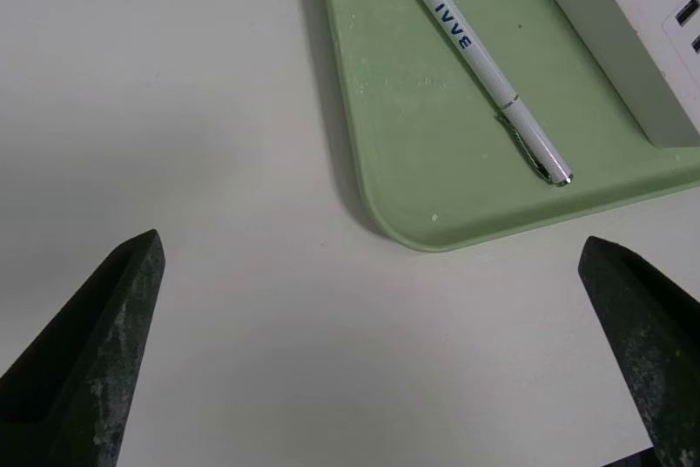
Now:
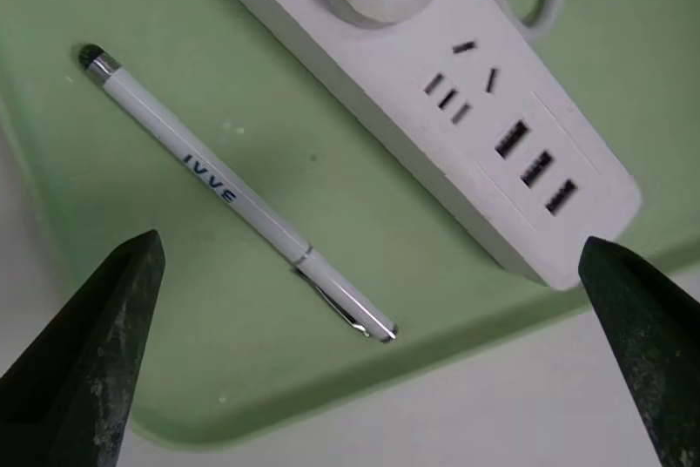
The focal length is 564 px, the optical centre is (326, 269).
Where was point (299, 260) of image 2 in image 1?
[507, 105]
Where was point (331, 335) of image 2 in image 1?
[518, 175]
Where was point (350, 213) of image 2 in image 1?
[543, 76]
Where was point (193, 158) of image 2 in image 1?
[445, 7]
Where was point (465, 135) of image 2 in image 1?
[655, 2]
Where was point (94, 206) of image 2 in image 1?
[363, 39]
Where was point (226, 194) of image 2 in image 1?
[464, 40]
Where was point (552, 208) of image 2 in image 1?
out of view
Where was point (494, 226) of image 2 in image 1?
[668, 81]
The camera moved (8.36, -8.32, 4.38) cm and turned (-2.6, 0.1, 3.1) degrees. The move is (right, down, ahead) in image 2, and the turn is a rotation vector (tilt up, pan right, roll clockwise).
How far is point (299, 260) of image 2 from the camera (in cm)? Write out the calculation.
Match in image 1: (507, 105)
Lens distortion: small
With the camera's turn undone = (507, 105) rotated by (2.6, -0.1, -3.1) degrees = (499, 67)
Disparity in x = 499 − 299 = 200 px
Pixels from centre = 499 − 326 = 173 px
Depth = (focal length × move right − pixels from centre × move ahead) ÷ disparity = (564 × 8.36 − 173 × 4.38) ÷ 200 = (4715.04 − 757.74) ÷ 200 = 3957.3 ÷ 200 = 19.8 cm
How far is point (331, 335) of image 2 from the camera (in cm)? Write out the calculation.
Match in image 1: (518, 175)
Lens distortion: small
With the camera's turn undone = (518, 175) rotated by (2.6, -0.1, -3.1) degrees = (513, 138)
Disparity in y = 138 − 335 = -197 px
Pixels from centre = 138 − 269 = -131 px
Depth = (focal length × move down − pixels from centre × move ahead) ÷ disparity = (564 × (-8.32) − (-131) × 4.38) ÷ (-197) = (-4692.48 − (-573.78)) ÷ (-197) = -4118.7 ÷ (-197) = 20.9 cm
